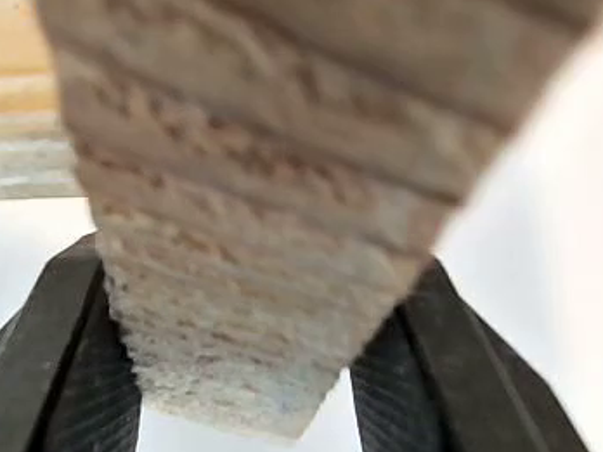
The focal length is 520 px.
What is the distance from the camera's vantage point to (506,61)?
0.131 feet

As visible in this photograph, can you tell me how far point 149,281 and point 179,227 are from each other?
0.010 meters

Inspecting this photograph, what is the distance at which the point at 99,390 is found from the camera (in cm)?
6.4

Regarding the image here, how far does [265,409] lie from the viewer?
0.283 ft

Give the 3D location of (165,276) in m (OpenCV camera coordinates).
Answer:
(-0.016, 0.006, 0.060)

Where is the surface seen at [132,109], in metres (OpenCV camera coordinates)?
(-0.014, -0.010, 0.043)

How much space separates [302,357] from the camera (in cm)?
7.1

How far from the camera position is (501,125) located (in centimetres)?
4.4

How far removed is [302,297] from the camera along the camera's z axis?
6.2cm

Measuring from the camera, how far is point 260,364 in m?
0.073

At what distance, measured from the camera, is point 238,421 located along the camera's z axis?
9.1 centimetres

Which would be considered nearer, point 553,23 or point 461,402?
point 553,23

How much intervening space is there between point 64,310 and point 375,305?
3.7 centimetres

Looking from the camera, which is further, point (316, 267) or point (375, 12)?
point (316, 267)

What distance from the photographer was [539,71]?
0.041 m

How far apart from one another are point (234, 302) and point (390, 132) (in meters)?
0.029

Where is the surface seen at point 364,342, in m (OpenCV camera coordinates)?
(0.008, 0.015, 0.069)

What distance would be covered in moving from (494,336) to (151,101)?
0.050m
